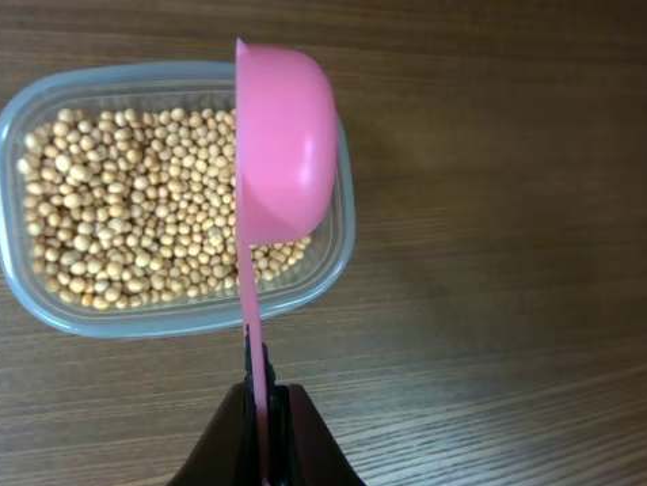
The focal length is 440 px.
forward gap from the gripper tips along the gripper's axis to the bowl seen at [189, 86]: 145 millimeters
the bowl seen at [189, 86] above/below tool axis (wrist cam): up: 53 millimeters
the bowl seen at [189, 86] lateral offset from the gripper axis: left: 38 millimeters
